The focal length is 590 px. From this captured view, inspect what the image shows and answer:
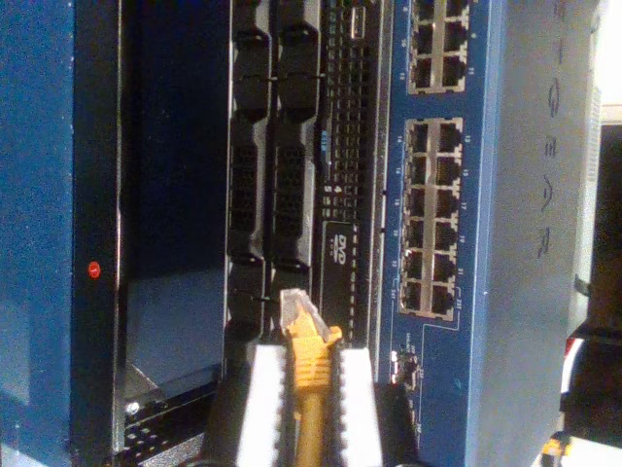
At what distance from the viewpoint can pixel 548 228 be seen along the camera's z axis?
0.357 meters

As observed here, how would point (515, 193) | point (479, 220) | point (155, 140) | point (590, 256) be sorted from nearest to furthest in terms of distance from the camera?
point (479, 220)
point (515, 193)
point (155, 140)
point (590, 256)

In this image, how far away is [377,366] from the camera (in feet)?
0.918

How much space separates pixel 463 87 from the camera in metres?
0.250

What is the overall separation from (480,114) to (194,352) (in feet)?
1.020

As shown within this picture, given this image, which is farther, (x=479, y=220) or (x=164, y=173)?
(x=164, y=173)

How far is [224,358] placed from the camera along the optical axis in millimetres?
311

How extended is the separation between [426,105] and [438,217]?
0.161 feet

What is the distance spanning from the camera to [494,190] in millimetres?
261

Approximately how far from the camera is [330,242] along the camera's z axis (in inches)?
10.89

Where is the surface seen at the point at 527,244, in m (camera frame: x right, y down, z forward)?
(0.111, 0.007, 0.317)

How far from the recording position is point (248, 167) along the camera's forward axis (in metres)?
0.297

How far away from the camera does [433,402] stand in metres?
0.265

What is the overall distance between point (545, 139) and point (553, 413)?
0.664 ft

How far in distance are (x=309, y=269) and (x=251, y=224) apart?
39mm

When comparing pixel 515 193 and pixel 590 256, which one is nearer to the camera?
pixel 515 193

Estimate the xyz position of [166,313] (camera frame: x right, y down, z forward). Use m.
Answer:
(-0.113, 0.061, 0.441)

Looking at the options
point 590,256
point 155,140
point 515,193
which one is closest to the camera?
point 515,193

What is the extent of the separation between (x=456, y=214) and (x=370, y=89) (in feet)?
0.220

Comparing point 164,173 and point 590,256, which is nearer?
point 164,173

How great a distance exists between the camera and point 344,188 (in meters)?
0.271

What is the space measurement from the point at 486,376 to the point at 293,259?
0.341ft

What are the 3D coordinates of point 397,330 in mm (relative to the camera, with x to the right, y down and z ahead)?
(37, 46, 272)
